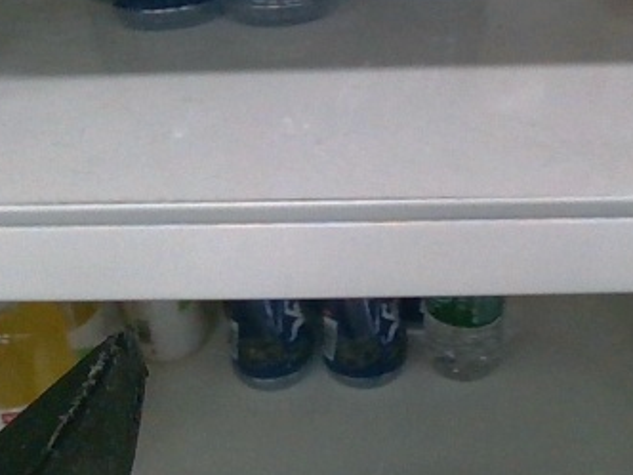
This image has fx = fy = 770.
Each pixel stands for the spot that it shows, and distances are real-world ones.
**Can you measure the spot at <439, 31> to the spot at <523, 151>? Tell me briefly.**
About 15.8cm.

**Tell me the distance from the camera to the spot at <58, 367>. Tell me briefly.**
The depth is 49.7cm.

**Which is the closer of the two, the spot at <138, 323> or the spot at <344, 132>? Tell me briefly.**
The spot at <344, 132> is closer.

**Identify whichever of the spot at <121, 6> and the spot at <326, 468> lies farther from the camera. Tell me briefly.**
I'd go with the spot at <326, 468>.

**Could you estimate how far the spot at <523, 151> is from the camera? Tell me briefly.**
I'd say 32.0cm.

**Determine the distance from the spot at <326, 468> to the spot at <121, 6>. Tell me briefly.**
Around 34.6cm.

